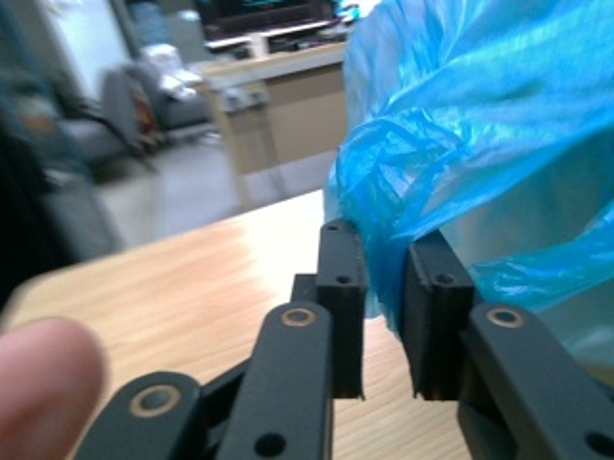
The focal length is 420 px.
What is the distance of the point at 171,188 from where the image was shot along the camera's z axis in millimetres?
2791

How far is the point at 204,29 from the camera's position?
5.958 ft

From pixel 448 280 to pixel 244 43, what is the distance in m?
1.974

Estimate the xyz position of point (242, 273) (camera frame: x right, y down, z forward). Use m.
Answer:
(-0.065, 0.045, 0.437)

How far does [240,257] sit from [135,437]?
1.373 feet

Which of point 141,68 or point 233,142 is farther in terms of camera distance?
point 141,68

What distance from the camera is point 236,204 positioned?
2336mm

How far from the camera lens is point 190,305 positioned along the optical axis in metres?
0.405

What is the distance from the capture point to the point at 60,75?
4.065 metres

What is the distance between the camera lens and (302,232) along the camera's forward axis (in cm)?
48.9

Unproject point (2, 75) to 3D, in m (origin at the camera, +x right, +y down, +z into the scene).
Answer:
(-0.980, -0.500, 1.420)

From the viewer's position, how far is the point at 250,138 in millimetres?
1664

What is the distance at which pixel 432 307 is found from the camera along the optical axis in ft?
0.248

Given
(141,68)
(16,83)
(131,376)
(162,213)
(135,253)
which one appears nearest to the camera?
(131,376)

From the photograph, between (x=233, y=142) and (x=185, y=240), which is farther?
(x=233, y=142)

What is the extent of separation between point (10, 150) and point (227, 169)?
5.771 ft

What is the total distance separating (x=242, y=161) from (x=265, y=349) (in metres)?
1.696
